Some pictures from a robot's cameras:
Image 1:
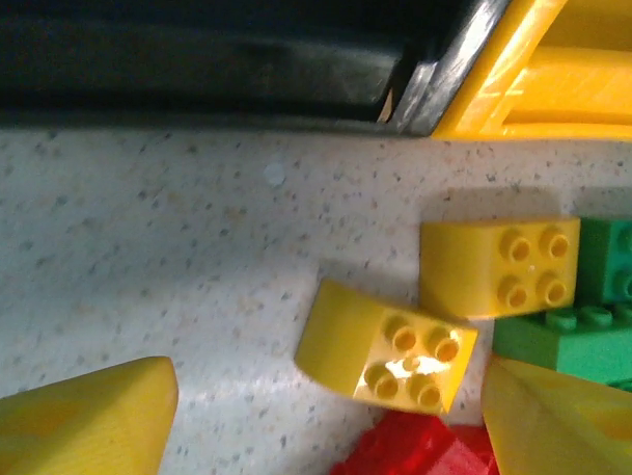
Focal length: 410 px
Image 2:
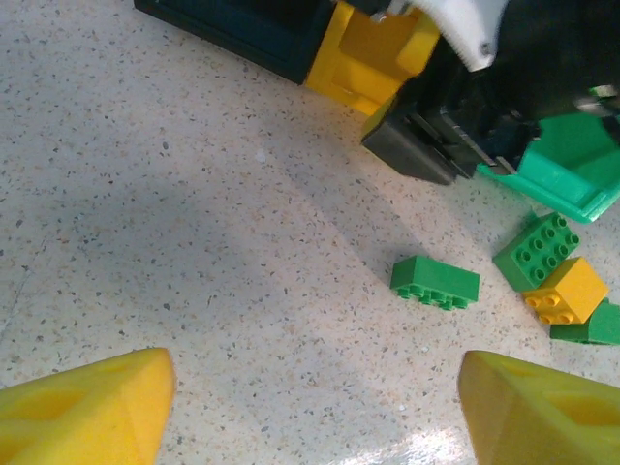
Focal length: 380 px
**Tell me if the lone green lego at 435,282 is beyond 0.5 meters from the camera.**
No

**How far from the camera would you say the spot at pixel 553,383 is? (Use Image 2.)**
Looks like 0.072 meters.

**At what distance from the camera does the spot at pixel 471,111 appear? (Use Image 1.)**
The spot at pixel 471,111 sits about 0.101 meters away.

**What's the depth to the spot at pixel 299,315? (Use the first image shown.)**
I'd say 0.139 meters.

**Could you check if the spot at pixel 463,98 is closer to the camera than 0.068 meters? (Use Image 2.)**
No

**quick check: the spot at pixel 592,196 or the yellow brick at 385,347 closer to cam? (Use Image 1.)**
Should be the yellow brick at 385,347.

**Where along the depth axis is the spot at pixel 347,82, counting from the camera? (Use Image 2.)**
Approximately 0.249 meters.

